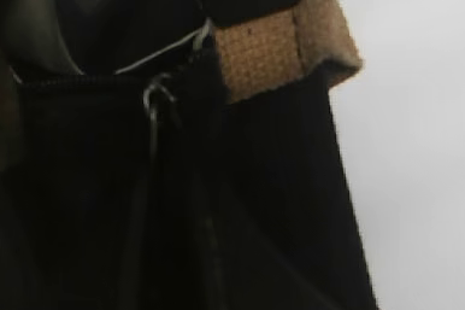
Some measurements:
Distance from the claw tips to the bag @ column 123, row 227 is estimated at 3.0 cm.
